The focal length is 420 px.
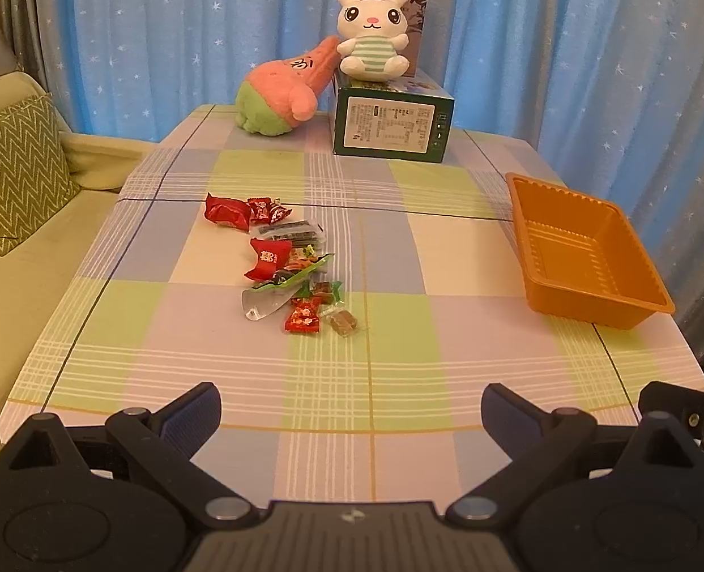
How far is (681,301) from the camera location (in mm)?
1067

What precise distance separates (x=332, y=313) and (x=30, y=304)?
2.750 ft

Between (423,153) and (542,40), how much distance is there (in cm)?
44.1

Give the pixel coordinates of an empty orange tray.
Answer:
(583, 255)

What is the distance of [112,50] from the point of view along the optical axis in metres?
1.048

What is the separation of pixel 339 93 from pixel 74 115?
3.818 feet

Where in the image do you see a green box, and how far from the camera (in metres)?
[392,122], 0.698 metres

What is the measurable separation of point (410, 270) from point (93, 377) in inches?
14.74

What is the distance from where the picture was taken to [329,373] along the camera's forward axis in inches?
15.15

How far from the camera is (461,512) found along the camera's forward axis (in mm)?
58

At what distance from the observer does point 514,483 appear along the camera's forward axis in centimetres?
6.5

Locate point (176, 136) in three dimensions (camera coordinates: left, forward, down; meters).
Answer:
(0.339, 0.737, -0.290)

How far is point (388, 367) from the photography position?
1.309 ft

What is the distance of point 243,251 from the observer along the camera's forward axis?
19.78 inches

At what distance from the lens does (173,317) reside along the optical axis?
410 millimetres

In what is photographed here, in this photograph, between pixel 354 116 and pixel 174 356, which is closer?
pixel 174 356

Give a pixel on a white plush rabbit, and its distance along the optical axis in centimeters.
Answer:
(372,34), 63.3 centimeters

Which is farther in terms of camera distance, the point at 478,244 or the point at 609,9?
the point at 609,9

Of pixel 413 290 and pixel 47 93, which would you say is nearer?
pixel 413 290

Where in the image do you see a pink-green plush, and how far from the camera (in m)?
(283, 91), 0.703 m

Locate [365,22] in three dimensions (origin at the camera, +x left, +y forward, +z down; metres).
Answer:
(-0.023, 0.625, -0.450)
